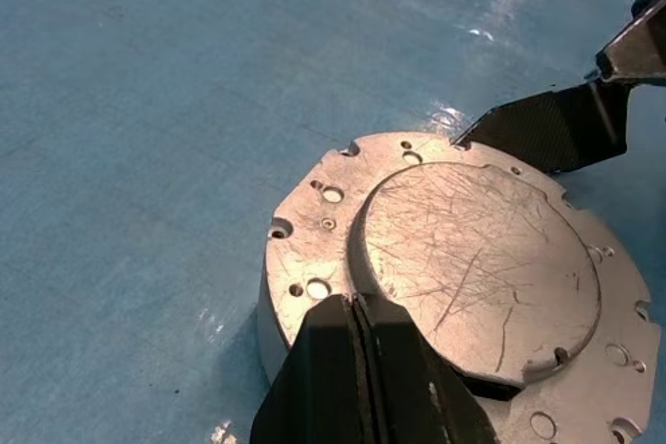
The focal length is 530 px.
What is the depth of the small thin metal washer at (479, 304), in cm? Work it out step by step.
Actual span ≈ 9.0 cm
Opposite edges: (274, 216), (652, 379)
Span in the image = sqrt((652 - 274)^2 + (379 - 216)^2) = 412 px
Depth = focal length * actual span / span in the image = 530 * 9.0 / 412 = 11.6 cm
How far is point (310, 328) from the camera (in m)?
0.081
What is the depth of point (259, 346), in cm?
13.6
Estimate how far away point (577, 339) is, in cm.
10.7
